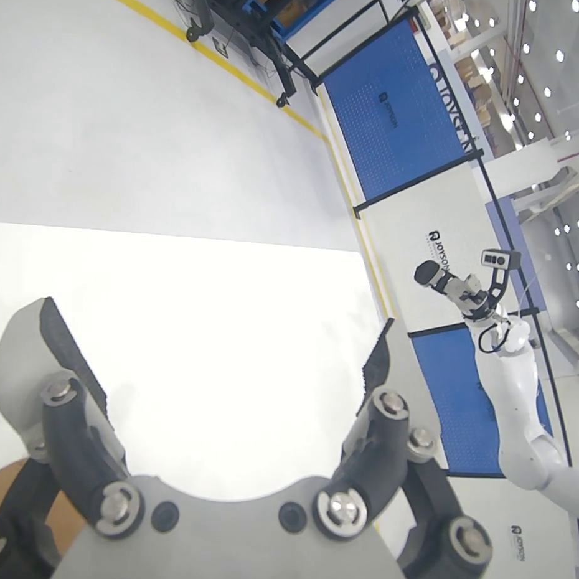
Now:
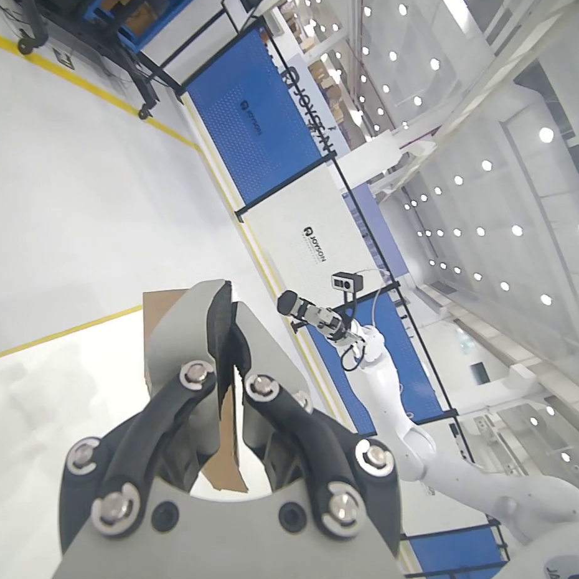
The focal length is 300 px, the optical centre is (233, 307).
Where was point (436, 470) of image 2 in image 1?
[562, 482]
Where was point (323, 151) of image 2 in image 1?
[467, 149]
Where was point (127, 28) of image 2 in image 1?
[277, 20]
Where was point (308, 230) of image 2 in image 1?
[434, 234]
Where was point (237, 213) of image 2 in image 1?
[356, 209]
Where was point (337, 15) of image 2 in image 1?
[495, 9]
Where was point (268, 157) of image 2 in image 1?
[401, 152]
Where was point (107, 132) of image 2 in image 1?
[248, 116]
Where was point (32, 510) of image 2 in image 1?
[219, 353]
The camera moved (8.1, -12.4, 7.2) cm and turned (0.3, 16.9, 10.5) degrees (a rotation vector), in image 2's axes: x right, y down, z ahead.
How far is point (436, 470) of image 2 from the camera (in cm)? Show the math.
In image 1: (562, 482)
Lens distortion: too large to triangulate
Depth by eye ≈ 64.1 cm
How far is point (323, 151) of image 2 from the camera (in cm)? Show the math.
In image 1: (467, 149)
Lens distortion: too large to triangulate
Depth by eye ≈ 287.4 cm
